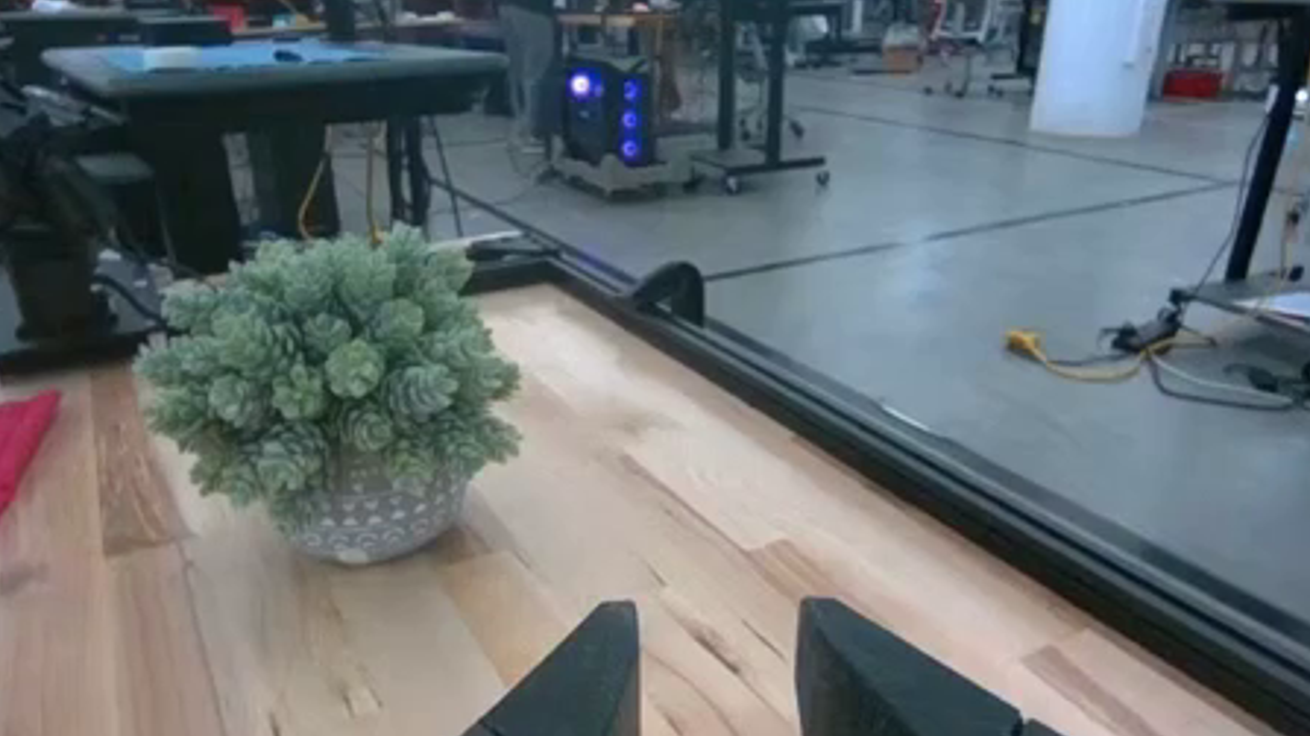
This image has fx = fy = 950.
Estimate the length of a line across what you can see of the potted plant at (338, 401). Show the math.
True size ≈ 13.9 cm
Edges: (264, 248), (410, 549)
Size in the image = sqrt((410 - 264)^2 + (549 - 248)^2) = 335 px
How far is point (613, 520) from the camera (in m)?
0.465
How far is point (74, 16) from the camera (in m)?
1.363
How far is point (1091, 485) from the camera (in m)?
2.096
